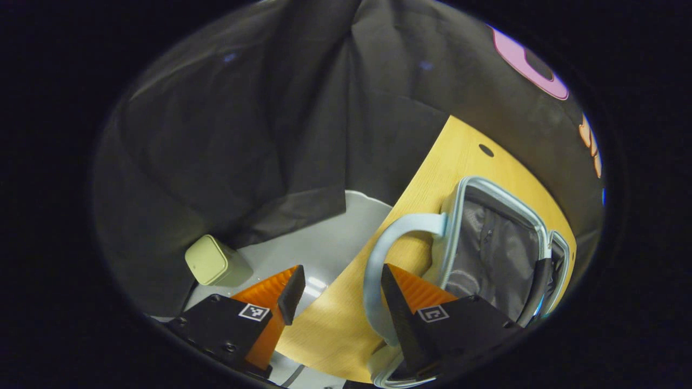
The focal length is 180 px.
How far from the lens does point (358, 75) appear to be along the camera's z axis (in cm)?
42.9

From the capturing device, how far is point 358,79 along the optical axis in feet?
1.46

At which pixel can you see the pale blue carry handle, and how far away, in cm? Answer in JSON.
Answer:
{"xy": [378, 270], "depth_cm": 12.7}

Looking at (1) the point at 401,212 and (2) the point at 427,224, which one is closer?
(2) the point at 427,224

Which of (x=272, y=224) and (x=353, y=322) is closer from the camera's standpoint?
(x=353, y=322)

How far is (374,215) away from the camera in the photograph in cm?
96.0

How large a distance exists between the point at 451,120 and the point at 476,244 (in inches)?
18.27

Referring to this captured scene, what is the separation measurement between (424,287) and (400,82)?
604mm

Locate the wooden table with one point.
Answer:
(335,329)

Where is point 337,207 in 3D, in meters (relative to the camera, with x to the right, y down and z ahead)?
(-0.044, 0.057, 0.887)

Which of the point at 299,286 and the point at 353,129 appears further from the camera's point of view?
the point at 353,129

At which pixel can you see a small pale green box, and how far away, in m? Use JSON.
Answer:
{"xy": [208, 259], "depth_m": 0.419}

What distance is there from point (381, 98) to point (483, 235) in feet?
1.81

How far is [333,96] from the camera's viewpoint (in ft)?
1.51

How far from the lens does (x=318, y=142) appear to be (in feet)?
1.88

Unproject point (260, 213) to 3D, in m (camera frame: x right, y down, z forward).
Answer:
(-0.365, 0.076, 0.669)

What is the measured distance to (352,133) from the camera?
0.67 metres

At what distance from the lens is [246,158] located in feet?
1.35

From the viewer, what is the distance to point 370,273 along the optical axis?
126mm

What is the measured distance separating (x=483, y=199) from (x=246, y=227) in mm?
813
